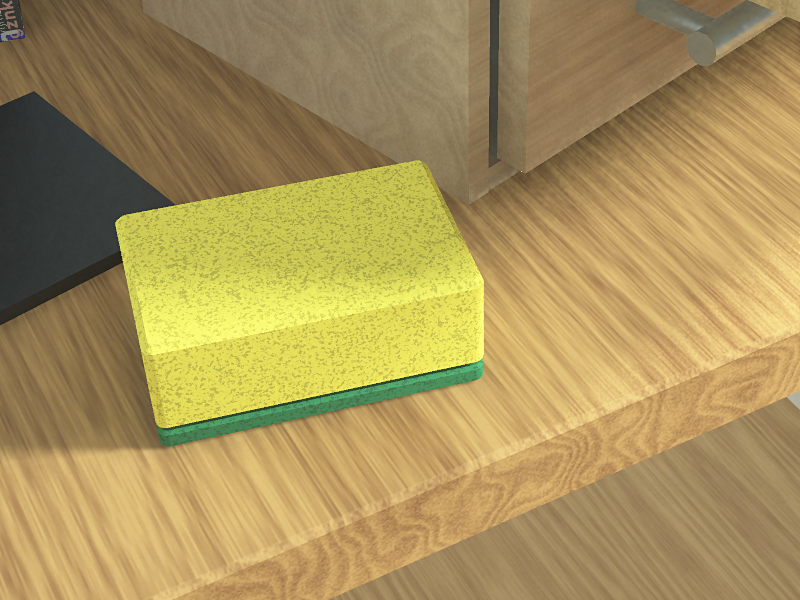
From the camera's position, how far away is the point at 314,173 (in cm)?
47.7

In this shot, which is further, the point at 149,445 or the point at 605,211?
the point at 605,211

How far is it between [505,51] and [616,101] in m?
0.06

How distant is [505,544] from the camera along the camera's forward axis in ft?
4.56

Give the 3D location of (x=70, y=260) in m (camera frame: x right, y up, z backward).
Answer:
(-0.099, 0.012, -0.440)

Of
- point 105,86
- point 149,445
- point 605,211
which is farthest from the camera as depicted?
point 105,86

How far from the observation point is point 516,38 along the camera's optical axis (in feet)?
1.40

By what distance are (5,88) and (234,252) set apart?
0.17m

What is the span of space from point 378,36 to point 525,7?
0.06 metres

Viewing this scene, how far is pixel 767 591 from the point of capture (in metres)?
1.34

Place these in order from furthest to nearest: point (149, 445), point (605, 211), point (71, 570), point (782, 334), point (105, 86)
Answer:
point (105, 86)
point (605, 211)
point (782, 334)
point (149, 445)
point (71, 570)

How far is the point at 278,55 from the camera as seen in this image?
19.77 inches

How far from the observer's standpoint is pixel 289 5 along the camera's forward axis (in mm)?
482

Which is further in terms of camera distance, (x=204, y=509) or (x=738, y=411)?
(x=738, y=411)

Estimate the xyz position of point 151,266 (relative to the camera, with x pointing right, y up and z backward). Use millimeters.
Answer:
(-66, 9, -387)

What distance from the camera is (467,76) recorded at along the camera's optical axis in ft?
1.41

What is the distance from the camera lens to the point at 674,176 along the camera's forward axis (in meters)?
0.47

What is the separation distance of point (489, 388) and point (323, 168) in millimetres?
115

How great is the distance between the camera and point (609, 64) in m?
0.46

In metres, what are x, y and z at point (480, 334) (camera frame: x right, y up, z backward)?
(0.022, -0.009, -0.391)

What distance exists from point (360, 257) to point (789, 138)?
0.572 ft

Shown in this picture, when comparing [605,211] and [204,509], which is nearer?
[204,509]
